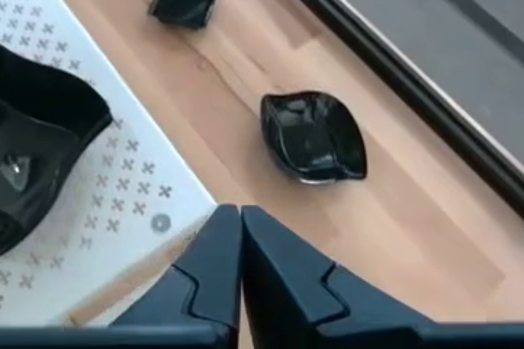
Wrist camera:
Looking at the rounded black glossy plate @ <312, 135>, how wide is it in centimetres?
8.4 cm

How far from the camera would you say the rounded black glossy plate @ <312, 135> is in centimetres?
41.2 cm

